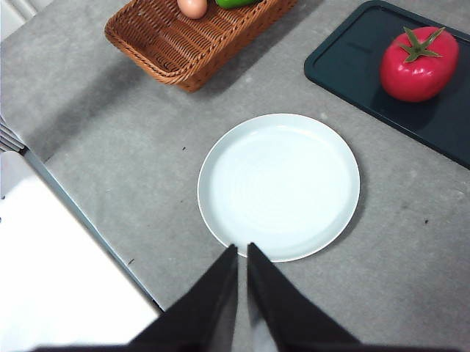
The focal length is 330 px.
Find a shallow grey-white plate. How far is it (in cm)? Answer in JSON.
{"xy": [221, 221], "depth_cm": 38.4}
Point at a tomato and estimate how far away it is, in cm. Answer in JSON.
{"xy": [418, 64], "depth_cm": 35.1}
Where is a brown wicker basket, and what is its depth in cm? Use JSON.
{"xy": [177, 51], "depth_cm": 52.2}
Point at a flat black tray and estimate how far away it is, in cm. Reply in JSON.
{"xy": [352, 66], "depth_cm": 44.1}
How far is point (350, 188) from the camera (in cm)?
36.5
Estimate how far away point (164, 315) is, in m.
0.076
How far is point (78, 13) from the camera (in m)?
0.638
